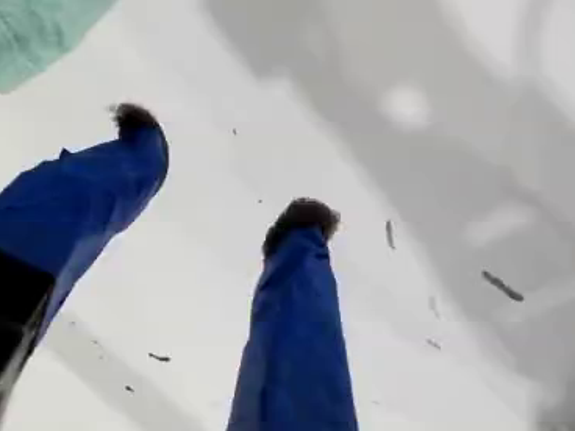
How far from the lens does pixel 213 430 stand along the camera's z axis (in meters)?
0.344

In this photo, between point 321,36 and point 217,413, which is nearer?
point 321,36

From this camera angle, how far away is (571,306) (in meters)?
0.246

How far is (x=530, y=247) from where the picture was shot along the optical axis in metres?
0.242

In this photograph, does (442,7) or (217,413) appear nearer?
(442,7)

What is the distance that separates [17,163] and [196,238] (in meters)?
0.084

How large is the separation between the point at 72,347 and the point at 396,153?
0.636ft

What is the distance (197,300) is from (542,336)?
5.28 inches

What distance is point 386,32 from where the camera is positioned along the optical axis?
230 mm

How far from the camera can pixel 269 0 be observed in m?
0.239

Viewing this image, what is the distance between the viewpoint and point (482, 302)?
258 millimetres

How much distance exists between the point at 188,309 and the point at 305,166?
9.1cm

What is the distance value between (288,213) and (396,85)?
0.204ft

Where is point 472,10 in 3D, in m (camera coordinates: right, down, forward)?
(0.050, -0.056, 0.217)

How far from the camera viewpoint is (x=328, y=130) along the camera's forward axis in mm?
253

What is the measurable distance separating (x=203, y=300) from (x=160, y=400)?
2.76 inches

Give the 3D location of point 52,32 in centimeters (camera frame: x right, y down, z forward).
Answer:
(-8.3, -6.4, 27.5)

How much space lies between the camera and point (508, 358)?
265 mm

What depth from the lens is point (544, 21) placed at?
210 millimetres

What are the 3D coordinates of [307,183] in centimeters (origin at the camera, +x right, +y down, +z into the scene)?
(0.7, -1.1, 26.5)
